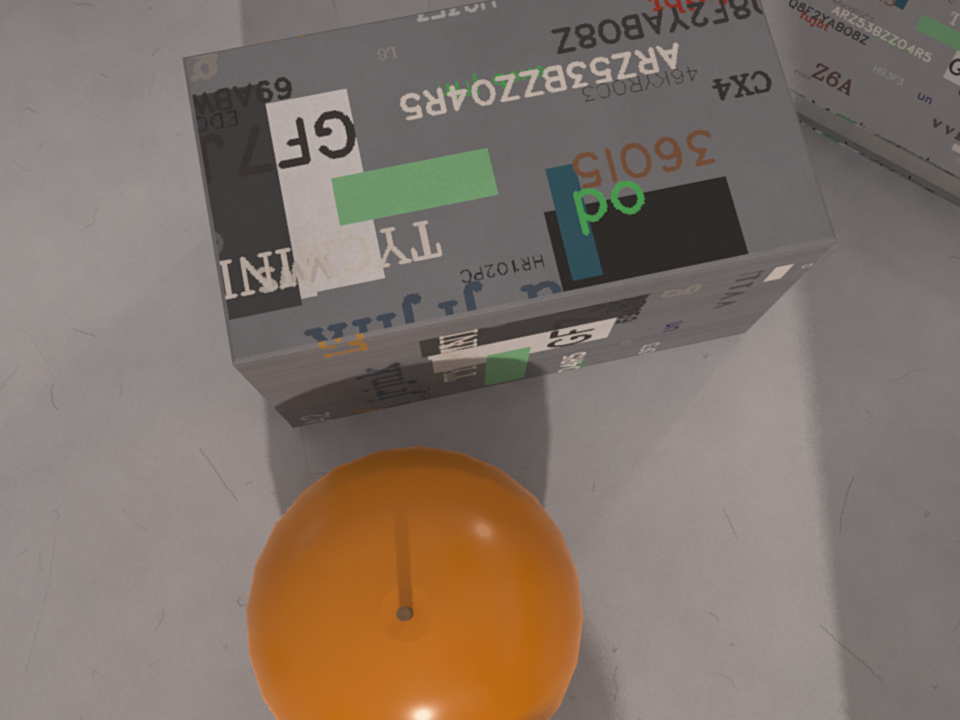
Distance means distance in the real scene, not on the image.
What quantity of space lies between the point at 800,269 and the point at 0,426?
0.648ft

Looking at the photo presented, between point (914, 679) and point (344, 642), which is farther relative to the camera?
point (914, 679)

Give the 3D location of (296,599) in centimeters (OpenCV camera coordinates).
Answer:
(-3.4, 4.5, 19.1)

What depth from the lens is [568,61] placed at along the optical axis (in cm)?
20.7

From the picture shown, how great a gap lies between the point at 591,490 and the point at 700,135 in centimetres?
9.5

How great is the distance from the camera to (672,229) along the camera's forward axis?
0.652 feet

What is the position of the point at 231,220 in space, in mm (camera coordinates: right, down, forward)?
(-48, -27, 198)

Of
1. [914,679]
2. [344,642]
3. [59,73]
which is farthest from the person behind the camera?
[59,73]

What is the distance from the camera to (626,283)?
0.197m

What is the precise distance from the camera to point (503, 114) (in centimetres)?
20.4

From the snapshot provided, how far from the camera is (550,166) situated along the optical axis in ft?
0.662

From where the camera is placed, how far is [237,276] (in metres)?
0.196

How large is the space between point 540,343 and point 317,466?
6.9 centimetres

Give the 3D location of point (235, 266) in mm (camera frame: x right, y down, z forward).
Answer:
(-47, -18, 196)

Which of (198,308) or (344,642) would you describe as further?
(198,308)

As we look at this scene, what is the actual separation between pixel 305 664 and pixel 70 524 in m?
0.096

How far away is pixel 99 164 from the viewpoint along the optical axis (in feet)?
0.905

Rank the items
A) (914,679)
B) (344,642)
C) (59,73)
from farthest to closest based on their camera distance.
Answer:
(59,73), (914,679), (344,642)

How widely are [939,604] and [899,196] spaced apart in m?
0.108

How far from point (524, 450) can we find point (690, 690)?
0.070 meters

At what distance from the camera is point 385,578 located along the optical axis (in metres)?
0.188

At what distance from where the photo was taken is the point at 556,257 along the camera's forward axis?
0.197 metres
